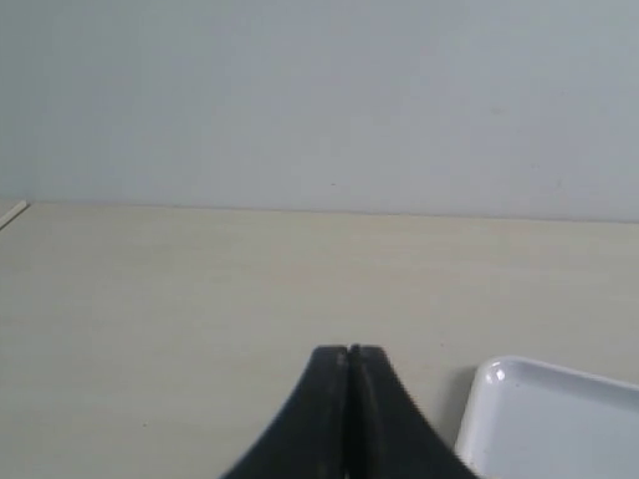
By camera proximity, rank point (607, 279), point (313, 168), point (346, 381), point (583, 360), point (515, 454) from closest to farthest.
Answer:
point (346, 381) → point (515, 454) → point (583, 360) → point (607, 279) → point (313, 168)

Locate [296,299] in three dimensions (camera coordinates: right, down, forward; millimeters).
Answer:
(-20, 52, 531)

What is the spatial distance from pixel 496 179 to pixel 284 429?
61.4 cm

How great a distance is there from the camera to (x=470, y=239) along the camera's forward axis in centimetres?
63.3

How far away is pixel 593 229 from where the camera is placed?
0.66 meters

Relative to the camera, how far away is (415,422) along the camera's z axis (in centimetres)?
8.7

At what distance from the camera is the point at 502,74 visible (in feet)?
1.99

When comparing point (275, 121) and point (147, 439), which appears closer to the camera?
point (147, 439)

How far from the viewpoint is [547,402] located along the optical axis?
0.41 m

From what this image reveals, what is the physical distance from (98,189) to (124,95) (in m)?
0.12

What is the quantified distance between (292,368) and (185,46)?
0.35 m

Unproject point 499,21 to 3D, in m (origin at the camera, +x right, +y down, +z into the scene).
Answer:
(0.173, -0.210, 0.582)

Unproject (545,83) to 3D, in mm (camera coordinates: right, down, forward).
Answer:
(227, -157, 606)

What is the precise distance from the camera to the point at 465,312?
511 millimetres

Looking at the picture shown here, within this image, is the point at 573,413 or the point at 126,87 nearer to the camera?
the point at 573,413

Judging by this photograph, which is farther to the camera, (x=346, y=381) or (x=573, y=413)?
(x=573, y=413)

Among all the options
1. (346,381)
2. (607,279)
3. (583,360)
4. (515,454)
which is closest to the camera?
(346,381)

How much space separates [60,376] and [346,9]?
0.41 metres

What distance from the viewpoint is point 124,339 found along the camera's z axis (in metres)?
0.48

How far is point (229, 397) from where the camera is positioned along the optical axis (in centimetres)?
42.1

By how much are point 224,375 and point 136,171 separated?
0.33 meters

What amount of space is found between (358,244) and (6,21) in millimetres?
412

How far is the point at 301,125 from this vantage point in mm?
648
